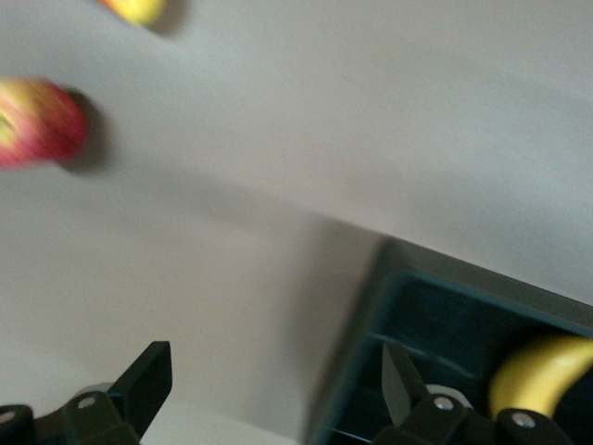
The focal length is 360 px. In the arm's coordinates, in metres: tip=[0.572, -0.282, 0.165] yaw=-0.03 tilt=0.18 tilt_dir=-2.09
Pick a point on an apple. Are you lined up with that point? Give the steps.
Apple: at (42, 120)
Where the gripper would land: (304, 247)
Offset right in the image ≈ -0.192 m
Offset up in the image ≈ 0.116 m
Image right, in the arm's axes = (cos(yaw), sin(yaw)) = (cos(-0.03), sin(-0.03)) = (1.000, -0.030)
Image up, in the arm's axes = (-sin(yaw), cos(yaw)) = (0.030, 1.000)
Move = offset right × image right + offset up × image up = -0.192 × (1.000, -0.030) + 0.116 × (0.030, 1.000) = (-0.189, 0.122) m
Target = tip + move = (0.572, -0.282) + (-0.189, 0.122) = (0.383, -0.160) m
Length of the move = √((-0.189)² + 0.122²) = 0.225 m
Lined up (within 0.02 m)? 0.225 ≥ 0.02, so no
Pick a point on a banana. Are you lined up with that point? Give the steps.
Banana: at (532, 380)
Where the gripper would land: (304, 247)
Offset right in the image ≈ 0.195 m
Offset up in the image ≈ -0.103 m
Image right, in the arm's axes = (cos(yaw), sin(yaw)) = (cos(-0.03), sin(-0.03)) = (1.000, -0.030)
Image up, in the arm's axes = (-sin(yaw), cos(yaw)) = (0.030, 1.000)
Move = offset right × image right + offset up × image up = 0.195 × (1.000, -0.030) + (-0.103) × (0.030, 1.000) = (0.192, -0.109) m
Target = tip + move = (0.572, -0.282) + (0.192, -0.109) = (0.764, -0.391) m
Length of the move = √(0.192² + (-0.109)²) = 0.221 m
Lined up (within 0.02 m)? 0.221 ≥ 0.02, so no
